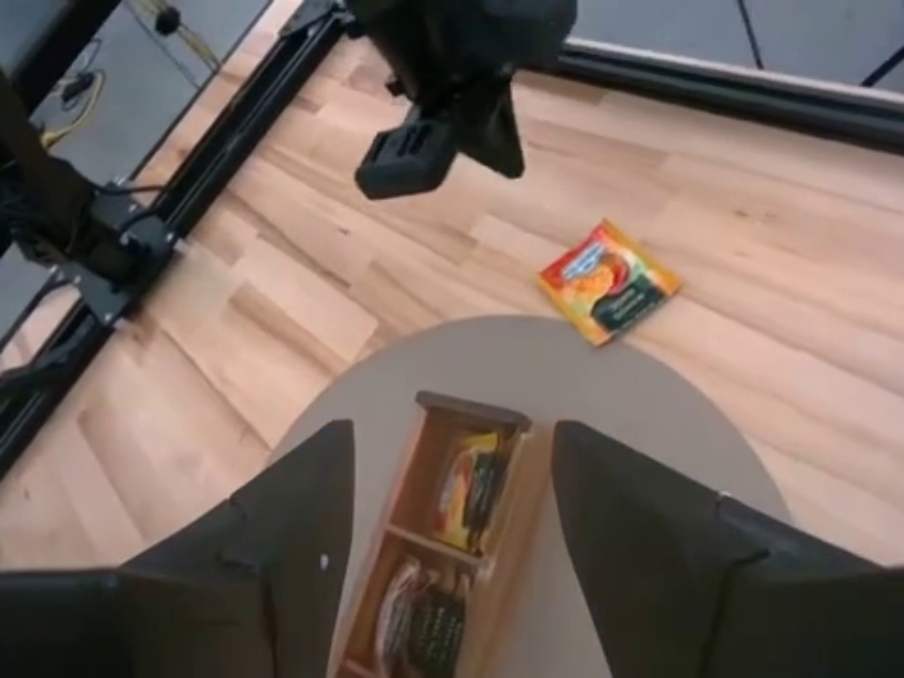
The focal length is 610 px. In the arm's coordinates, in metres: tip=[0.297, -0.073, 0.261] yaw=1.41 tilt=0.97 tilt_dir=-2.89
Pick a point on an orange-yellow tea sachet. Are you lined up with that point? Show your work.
Orange-yellow tea sachet: pixel (605, 283)
Where the gripper would land, going straight down: (685, 597)
Error right in the image ~ -0.009 m
Error up in the image ~ 0.192 m
Image right, in the arm's axes = (cos(yaw), sin(yaw)) = (cos(1.41), sin(1.41)) = (0.160, 0.987)
Image up, in the arm's axes = (-sin(yaw), cos(yaw)) = (-0.987, 0.160)
Move = error right * image right + error up * image up = -0.009 * (0.160, 0.987) + 0.192 * (-0.987, 0.160) = (-0.191, 0.022) m
Target = tip + move = (0.297, -0.073) + (-0.191, 0.022) = (0.106, -0.051) m
Distance to move = sqrt((-0.191)**2 + 0.022**2) = 0.192 m
Lined up (within 0.02 m)? 0.192 >= 0.02, so no
